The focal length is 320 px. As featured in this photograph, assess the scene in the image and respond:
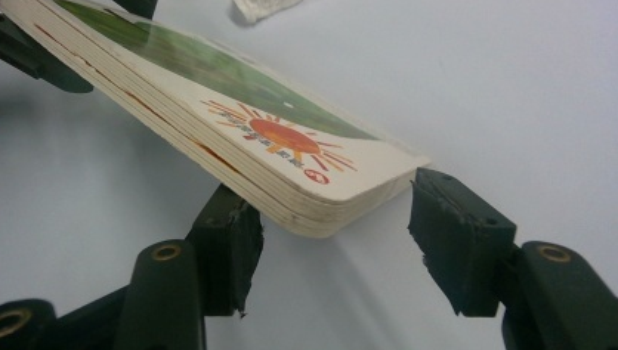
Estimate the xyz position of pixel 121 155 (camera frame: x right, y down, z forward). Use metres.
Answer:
(-0.121, -0.012, 0.206)

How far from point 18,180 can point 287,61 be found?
0.194m

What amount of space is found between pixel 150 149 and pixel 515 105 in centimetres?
23.5

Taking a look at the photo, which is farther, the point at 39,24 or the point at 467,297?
the point at 39,24

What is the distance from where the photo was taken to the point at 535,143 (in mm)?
185

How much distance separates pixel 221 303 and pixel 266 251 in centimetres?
9.3

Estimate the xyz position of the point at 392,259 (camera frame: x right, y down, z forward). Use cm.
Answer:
(4.0, 4.1, 15.5)

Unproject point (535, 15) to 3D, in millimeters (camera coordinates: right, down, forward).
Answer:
(178, -126, 250)

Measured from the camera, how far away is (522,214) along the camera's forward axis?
16.2 cm

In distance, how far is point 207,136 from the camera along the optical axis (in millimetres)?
81

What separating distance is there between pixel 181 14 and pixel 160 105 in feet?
0.841

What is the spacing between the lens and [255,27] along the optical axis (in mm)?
271

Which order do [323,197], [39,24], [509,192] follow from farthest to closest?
1. [509,192]
2. [39,24]
3. [323,197]

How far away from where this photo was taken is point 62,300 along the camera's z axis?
158 millimetres

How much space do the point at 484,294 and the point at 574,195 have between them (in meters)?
0.137

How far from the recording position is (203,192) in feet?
0.609

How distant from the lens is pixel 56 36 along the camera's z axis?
102 millimetres

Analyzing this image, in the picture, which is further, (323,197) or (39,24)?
(39,24)

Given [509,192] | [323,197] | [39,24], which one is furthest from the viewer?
[509,192]

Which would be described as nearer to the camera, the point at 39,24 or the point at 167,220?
the point at 39,24

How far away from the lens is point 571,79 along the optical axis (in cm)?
21.1

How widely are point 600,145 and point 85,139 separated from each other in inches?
12.58

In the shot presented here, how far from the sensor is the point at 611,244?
0.151 meters
